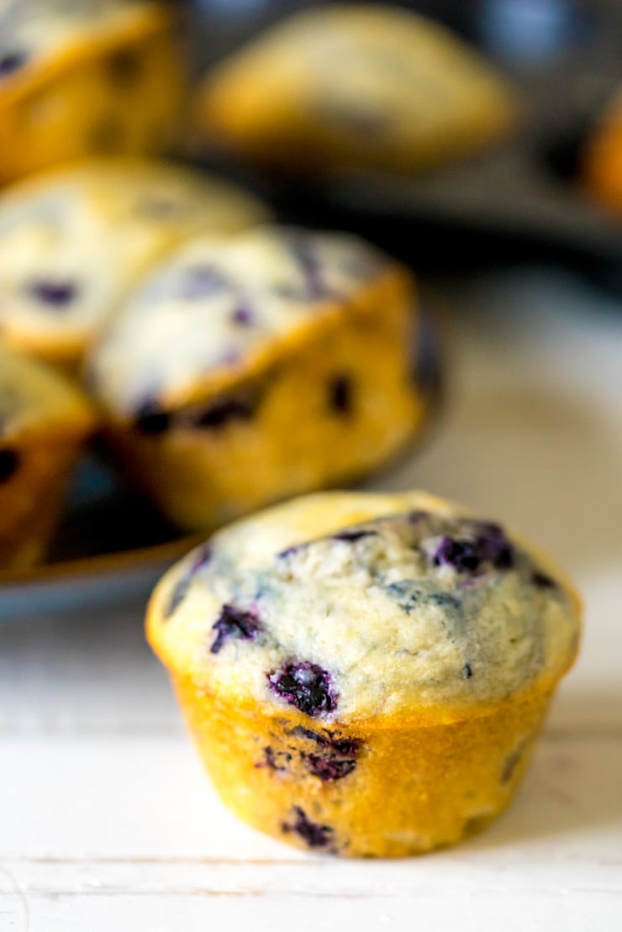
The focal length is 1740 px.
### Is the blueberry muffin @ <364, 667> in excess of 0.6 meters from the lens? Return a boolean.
false

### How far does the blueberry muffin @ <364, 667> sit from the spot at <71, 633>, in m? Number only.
0.097

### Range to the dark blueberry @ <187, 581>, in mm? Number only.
310

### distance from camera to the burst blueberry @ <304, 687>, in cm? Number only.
28.2

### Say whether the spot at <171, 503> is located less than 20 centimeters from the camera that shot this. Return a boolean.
false

